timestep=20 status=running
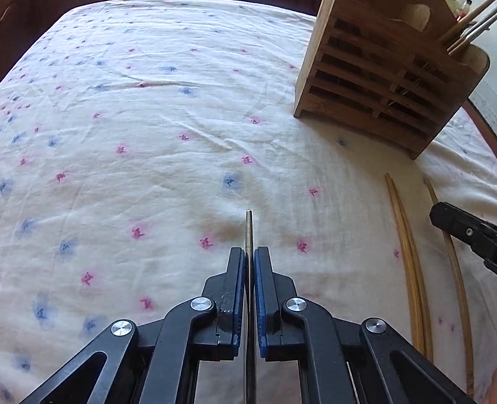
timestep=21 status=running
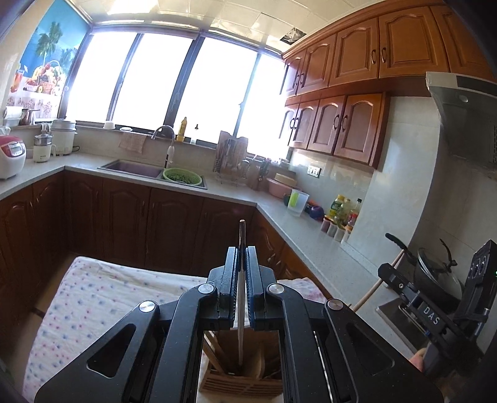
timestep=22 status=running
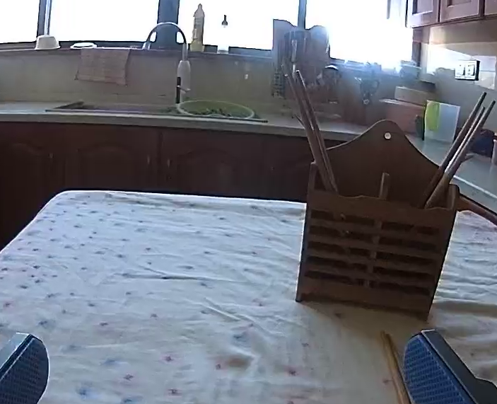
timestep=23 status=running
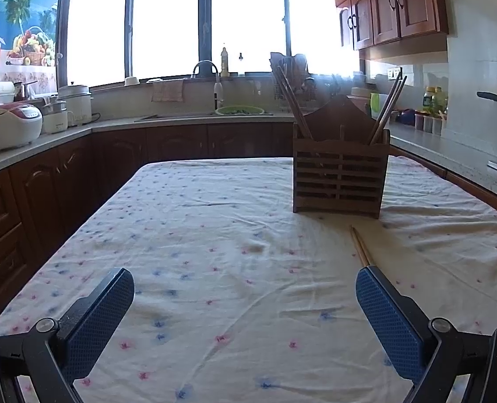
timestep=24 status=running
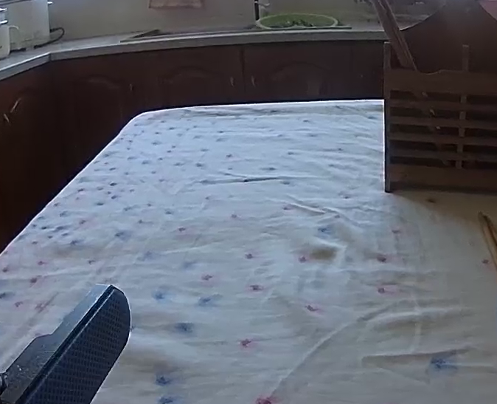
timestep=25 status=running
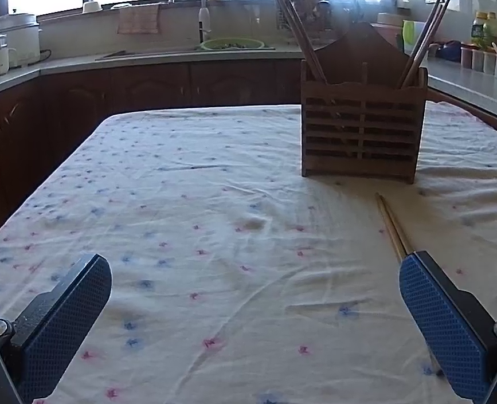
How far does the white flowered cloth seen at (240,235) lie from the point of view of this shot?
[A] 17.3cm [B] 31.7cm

[B] 31.7cm

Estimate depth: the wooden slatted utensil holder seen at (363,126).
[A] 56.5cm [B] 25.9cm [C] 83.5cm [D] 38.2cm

[D] 38.2cm

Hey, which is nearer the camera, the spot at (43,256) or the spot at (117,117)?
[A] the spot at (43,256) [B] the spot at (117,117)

[A] the spot at (43,256)

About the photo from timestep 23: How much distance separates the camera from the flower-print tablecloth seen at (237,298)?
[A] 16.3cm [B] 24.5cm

[B] 24.5cm

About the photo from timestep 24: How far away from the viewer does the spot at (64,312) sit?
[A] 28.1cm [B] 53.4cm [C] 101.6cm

[A] 28.1cm

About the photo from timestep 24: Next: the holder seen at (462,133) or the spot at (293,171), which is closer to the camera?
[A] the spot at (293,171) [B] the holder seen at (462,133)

[B] the holder seen at (462,133)

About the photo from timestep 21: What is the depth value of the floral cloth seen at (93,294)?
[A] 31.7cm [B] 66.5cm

[A] 31.7cm

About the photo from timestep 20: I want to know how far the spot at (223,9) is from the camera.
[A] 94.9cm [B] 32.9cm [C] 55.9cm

[B] 32.9cm

